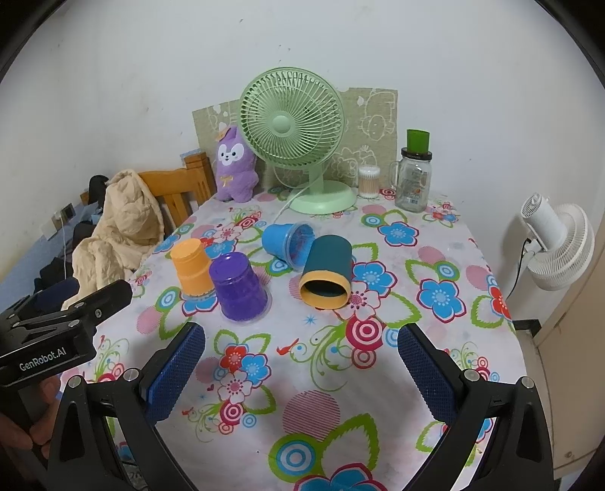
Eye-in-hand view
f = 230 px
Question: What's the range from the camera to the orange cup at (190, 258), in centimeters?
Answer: 30.9cm.

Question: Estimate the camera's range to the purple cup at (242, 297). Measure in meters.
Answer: 0.279m.

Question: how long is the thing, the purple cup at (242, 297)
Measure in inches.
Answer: 3.7in.

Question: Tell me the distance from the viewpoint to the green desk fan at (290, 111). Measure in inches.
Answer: 13.9in.

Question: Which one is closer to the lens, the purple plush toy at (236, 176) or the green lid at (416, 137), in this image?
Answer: The green lid.

